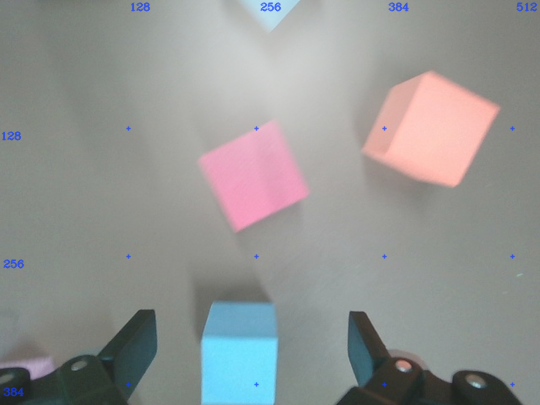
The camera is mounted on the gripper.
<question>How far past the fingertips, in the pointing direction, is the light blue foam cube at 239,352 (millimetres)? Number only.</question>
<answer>85</answer>
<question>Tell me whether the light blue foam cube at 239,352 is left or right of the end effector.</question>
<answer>left</answer>
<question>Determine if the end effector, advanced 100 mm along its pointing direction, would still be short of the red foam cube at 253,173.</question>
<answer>No.</answer>
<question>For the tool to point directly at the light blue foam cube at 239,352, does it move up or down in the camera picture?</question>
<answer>down</answer>
